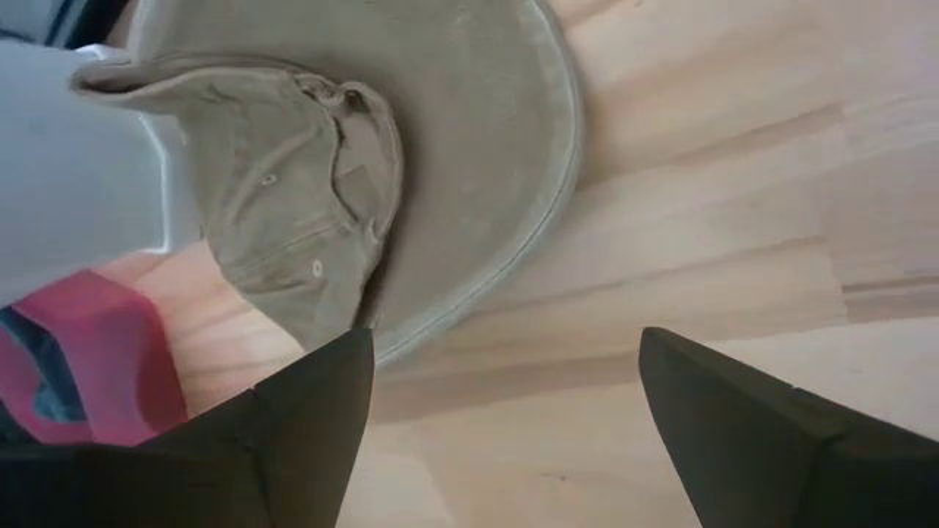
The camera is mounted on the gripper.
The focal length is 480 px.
how far ahead along the gripper direction is the white pot seen at (66,176)
I need it in millimeters.
131 mm

Is the khaki hat seen at (368,163) on the left or right of the gripper as seen in the photo?
Left

What's the left-right and up-down distance between where the gripper is pointing and the white pot seen at (66,176)? I need it in millimeters.
Left by 202 mm, up by 17 mm

From the fingertips, how far forward (along the gripper axis) is the khaki hat seen at (368,163)? I need it in millimeters.
111 mm

